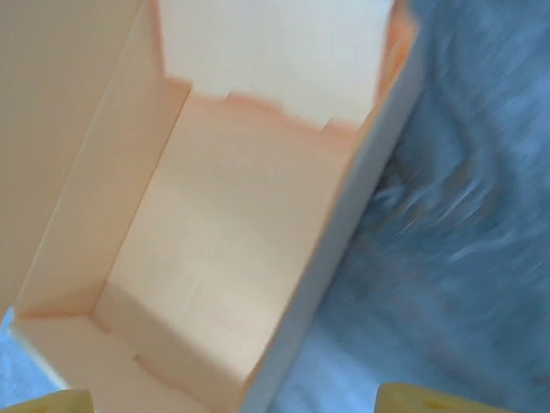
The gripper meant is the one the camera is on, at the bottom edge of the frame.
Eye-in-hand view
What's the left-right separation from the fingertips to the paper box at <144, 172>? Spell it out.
left four centimetres
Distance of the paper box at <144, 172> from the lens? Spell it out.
twenty-one centimetres
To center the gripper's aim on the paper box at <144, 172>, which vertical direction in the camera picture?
up
